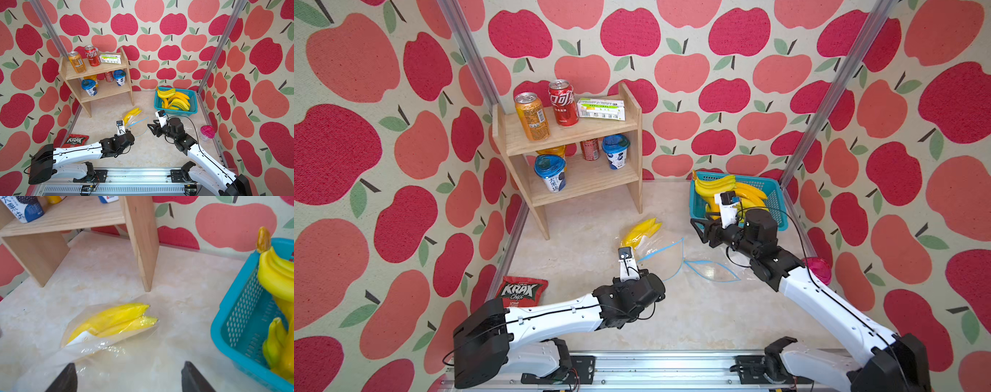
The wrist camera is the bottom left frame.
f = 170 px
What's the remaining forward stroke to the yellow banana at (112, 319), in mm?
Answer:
Approximately 222 millimetres.
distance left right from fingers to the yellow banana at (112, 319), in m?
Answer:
Roughly 0.034 metres left.
